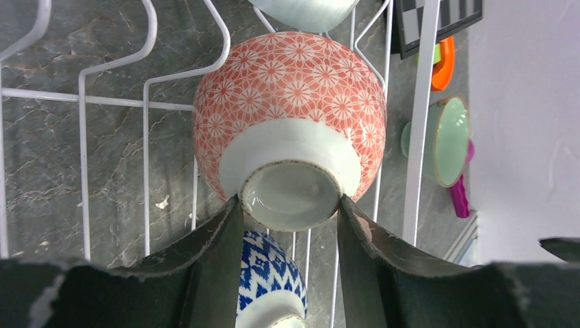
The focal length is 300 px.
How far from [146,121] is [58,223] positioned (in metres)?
0.074

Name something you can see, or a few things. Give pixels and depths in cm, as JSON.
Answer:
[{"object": "pink bowl", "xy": [291, 109], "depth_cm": 12.7}]

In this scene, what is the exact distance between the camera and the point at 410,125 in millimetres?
409

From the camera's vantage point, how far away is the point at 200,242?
87 millimetres

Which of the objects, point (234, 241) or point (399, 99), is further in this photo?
point (399, 99)

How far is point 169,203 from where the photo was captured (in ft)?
0.670

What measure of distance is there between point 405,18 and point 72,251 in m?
0.385

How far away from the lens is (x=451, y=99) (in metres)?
0.367

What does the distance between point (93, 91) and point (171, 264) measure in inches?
5.77

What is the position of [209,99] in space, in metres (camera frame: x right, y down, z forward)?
(-0.039, -0.030, 0.137)

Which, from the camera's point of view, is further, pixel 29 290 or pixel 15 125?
pixel 15 125

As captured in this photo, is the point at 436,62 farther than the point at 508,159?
No

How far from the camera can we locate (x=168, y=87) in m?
0.195

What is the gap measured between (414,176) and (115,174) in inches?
7.67

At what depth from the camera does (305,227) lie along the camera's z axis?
0.146m

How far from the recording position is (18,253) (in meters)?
0.154

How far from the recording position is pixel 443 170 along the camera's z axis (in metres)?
0.407

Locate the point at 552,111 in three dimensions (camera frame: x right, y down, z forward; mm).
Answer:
(469, -98, 534)
